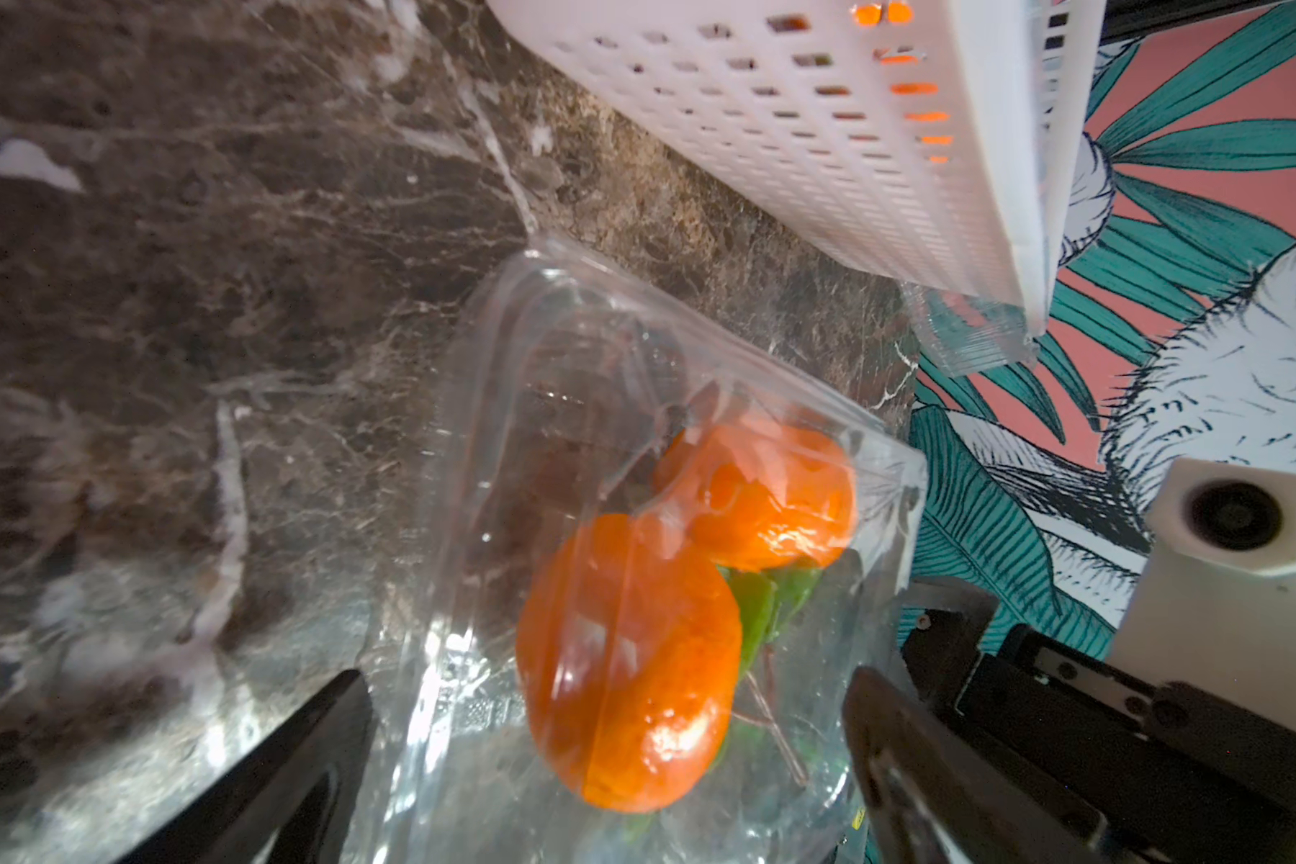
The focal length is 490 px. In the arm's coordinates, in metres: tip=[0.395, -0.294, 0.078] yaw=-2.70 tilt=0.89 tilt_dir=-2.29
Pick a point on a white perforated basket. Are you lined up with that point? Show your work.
White perforated basket: at (896, 133)
Going straight down, the gripper lands at: (447, 594)
Error right in the image ≈ 0.063 m
Error up in the image ≈ 0.105 m
Image right, in the arm's axes = (cos(yaw), sin(yaw)) = (cos(-2.70), sin(-2.70)) = (-0.904, -0.427)
Image up, in the arm's axes = (-sin(yaw), cos(yaw)) = (0.427, -0.904)
Move = error right × image right + error up × image up = 0.063 × (-0.904, -0.427) + 0.105 × (0.427, -0.904) = (-0.012, -0.122) m
Goal = tip + move = (0.395, -0.294) + (-0.012, -0.122) = (0.383, -0.416) m
Length of the move = √((-0.012)² + (-0.122)²) = 0.123 m
Lined up (within 0.02 m)? 0.123 ≥ 0.02, so no
